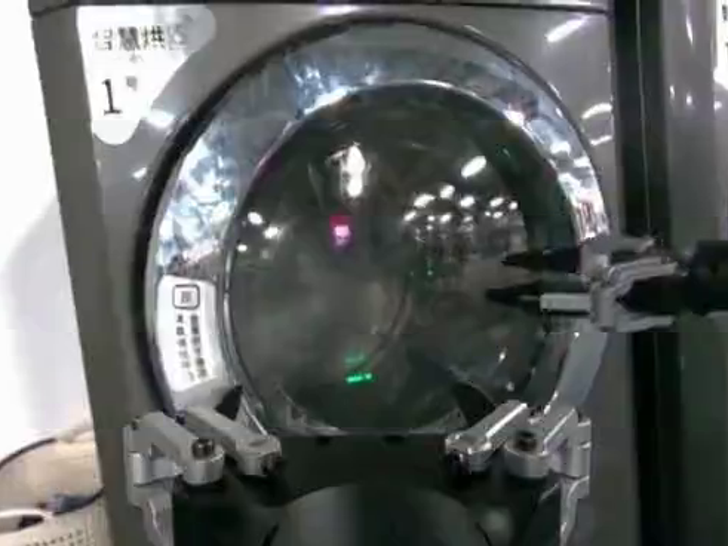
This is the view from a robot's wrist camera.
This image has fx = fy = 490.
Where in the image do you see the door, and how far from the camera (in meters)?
(374, 252), 0.562 m
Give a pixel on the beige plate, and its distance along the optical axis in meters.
I don't see a beige plate.
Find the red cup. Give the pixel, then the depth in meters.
This photo doesn't show any red cup.
